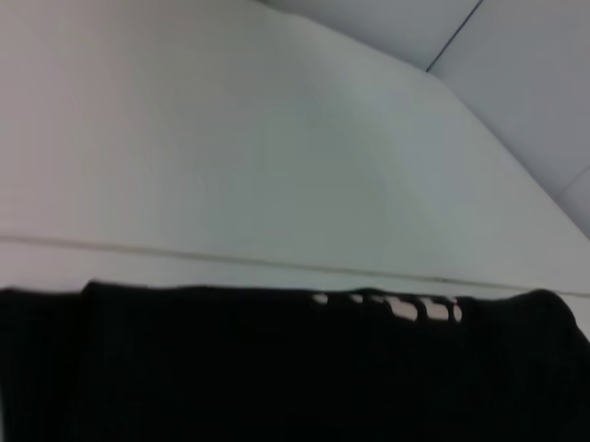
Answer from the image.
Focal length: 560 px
1. need distance the spot at pixel 450,158 to the spot at pixel 228,279
(a) 89 centimetres (b) 146 centimetres (c) 54 centimetres (d) 33 centimetres
c
2. Judging by depth only, is the spot at pixel 450,158 nearer to the viewer than the spot at pixel 359,59?
(a) No (b) Yes
b
3. Could you tell me how far apart the spot at pixel 359,59 and the spot at pixel 376,84 really are?
(a) 8 centimetres (b) 5 centimetres
a
4. the camera and the spot at pixel 520,93 less than 200 centimetres apart?
(a) Yes (b) No
a
